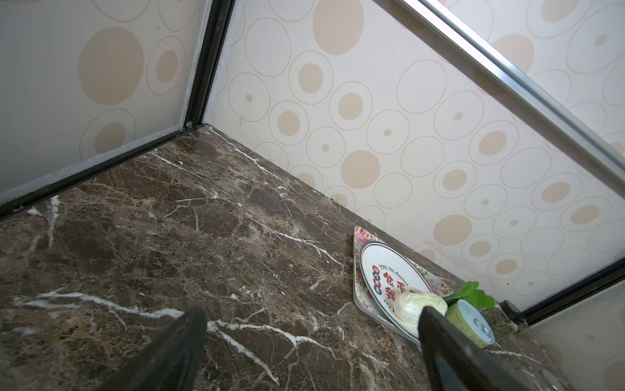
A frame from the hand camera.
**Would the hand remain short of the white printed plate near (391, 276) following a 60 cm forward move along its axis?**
No.

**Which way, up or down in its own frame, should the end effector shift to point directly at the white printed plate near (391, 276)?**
Move down.

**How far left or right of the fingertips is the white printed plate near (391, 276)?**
That's 17.9 cm to the right.

